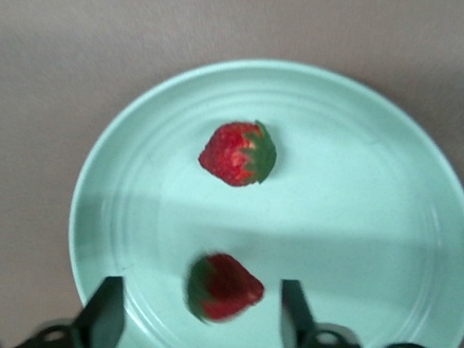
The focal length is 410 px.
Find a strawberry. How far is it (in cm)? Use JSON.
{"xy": [239, 153], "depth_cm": 18.7}
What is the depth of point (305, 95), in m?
0.190
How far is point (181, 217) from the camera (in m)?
0.226
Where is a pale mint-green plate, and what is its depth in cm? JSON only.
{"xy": [358, 214], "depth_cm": 20.5}
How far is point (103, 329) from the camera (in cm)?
13.1
